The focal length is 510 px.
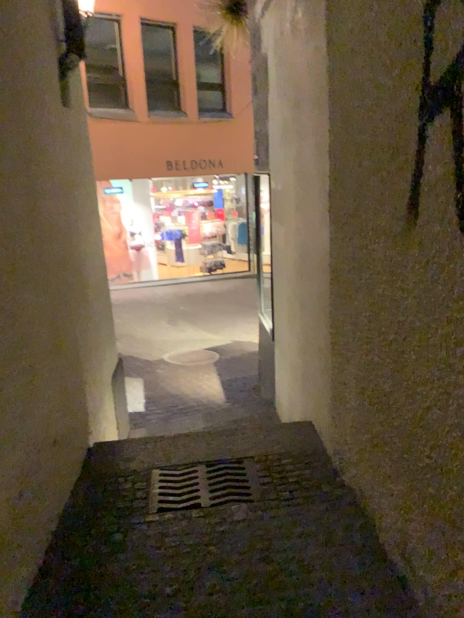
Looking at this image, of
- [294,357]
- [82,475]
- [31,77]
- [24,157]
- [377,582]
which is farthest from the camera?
[294,357]

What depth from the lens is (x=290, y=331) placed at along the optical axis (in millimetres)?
3469

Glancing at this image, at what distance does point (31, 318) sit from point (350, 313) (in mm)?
1299

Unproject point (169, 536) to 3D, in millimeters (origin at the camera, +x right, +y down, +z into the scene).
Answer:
(-251, 949, 2088)

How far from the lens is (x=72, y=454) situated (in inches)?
96.9

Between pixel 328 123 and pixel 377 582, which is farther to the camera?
pixel 328 123

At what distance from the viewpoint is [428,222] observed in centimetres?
138

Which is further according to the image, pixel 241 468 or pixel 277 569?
pixel 241 468

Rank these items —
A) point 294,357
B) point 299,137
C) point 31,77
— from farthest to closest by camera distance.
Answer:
1. point 294,357
2. point 299,137
3. point 31,77

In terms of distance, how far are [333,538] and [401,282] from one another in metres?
1.09

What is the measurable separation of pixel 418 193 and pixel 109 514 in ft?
5.89

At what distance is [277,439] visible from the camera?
287cm

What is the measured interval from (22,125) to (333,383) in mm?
1821

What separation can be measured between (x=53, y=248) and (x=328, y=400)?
1573 millimetres

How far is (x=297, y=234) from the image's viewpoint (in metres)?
3.10

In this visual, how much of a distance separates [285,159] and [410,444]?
2.47 meters

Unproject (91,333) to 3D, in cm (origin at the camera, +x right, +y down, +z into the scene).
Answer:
(-83, 18, 307)

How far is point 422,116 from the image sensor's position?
4.36ft

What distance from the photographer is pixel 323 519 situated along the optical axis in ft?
7.02

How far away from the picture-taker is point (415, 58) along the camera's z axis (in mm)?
1335

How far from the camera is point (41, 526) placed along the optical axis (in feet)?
6.45

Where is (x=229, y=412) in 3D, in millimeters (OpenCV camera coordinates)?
(-12, 987, 4590)

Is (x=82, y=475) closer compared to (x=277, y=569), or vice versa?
(x=277, y=569)
